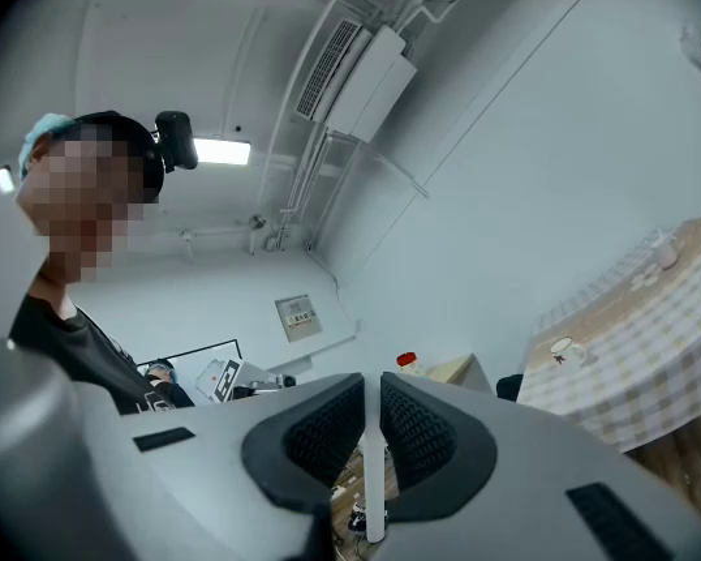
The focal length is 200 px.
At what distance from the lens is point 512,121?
0.875 m

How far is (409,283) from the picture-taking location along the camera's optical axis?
186.7 centimetres

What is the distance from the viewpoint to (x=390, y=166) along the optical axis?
175.8 centimetres

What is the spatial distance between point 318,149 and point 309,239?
1392 mm

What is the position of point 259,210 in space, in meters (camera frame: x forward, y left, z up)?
(2.353, 1.161, 0.873)

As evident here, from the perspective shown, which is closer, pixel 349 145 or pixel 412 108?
pixel 412 108

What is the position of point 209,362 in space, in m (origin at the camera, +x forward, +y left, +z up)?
(1.366, 1.137, -0.643)

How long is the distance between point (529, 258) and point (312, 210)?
99.81 inches

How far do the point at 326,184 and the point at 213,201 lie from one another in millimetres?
1406

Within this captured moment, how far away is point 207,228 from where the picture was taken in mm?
2080

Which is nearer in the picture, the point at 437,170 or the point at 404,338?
the point at 437,170

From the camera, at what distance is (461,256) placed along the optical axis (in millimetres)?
1414

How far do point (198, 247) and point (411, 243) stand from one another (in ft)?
8.404

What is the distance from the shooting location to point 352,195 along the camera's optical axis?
234.2 cm

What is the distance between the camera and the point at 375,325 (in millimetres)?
2351

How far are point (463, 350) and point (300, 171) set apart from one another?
2438mm

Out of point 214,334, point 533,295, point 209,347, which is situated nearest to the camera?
point 533,295

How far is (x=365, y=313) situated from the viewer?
97.14 inches

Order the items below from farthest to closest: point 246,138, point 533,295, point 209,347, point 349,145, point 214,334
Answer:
1. point 349,145
2. point 214,334
3. point 246,138
4. point 209,347
5. point 533,295

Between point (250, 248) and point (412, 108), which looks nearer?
point (412, 108)

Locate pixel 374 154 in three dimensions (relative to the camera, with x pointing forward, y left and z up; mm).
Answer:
(1868, -230, 1336)

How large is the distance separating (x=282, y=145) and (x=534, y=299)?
2752 mm

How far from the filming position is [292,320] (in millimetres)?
2379
